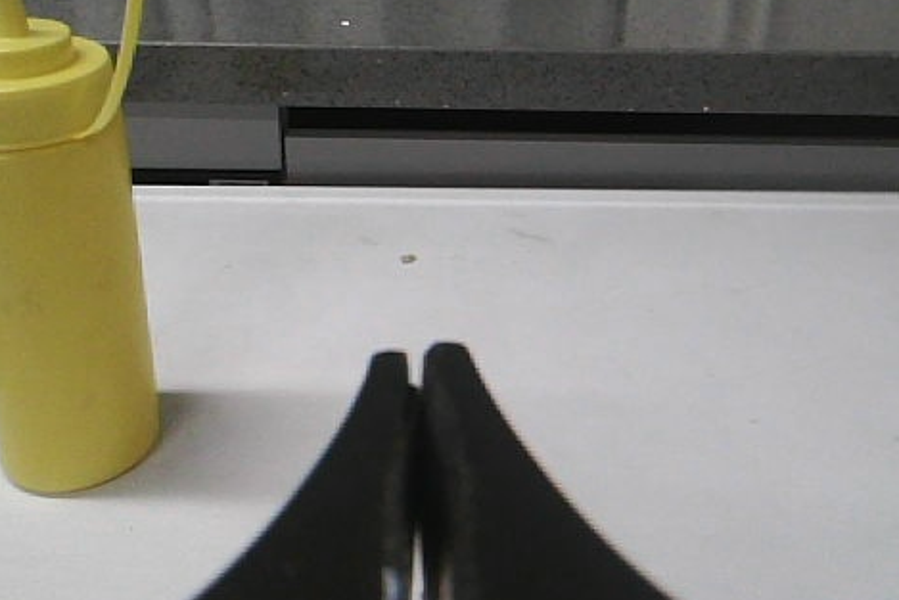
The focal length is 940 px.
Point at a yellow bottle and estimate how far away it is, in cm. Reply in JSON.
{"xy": [22, 102], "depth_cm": 29.8}
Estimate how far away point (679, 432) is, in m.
0.400
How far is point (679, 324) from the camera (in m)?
0.472
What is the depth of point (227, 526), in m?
0.349
